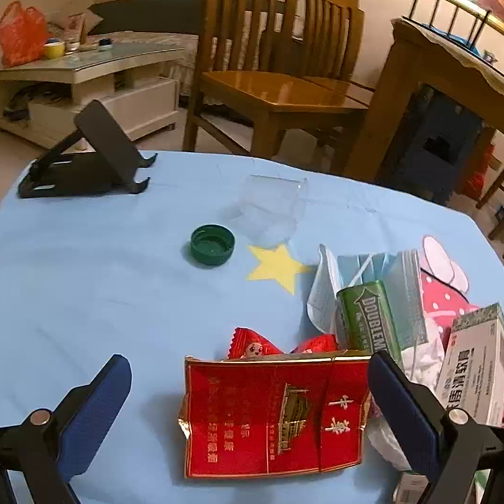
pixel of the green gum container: 364,317
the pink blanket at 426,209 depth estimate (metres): pink blanket not found
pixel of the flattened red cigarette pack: 274,418
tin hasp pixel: no tin hasp in this image
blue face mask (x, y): 382,275
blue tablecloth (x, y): 80,289
